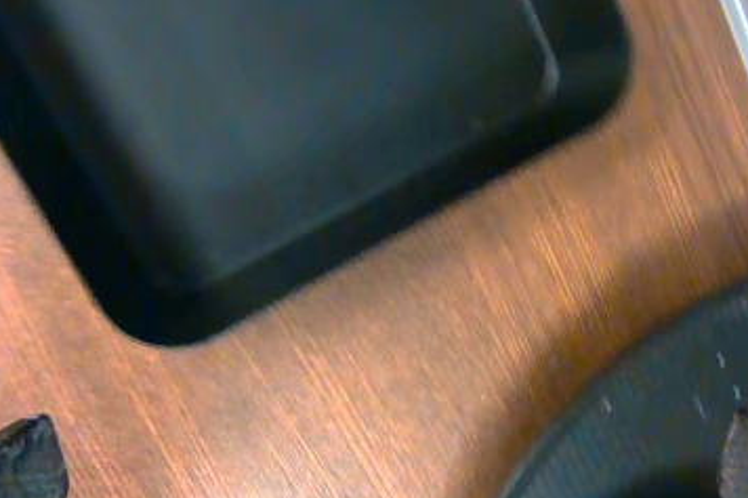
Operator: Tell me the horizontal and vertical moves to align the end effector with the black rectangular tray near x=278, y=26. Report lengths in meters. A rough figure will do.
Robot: Left: 0.04 m, then up: 0.02 m.
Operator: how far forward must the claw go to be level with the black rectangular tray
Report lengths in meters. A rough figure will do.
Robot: 0.17 m.
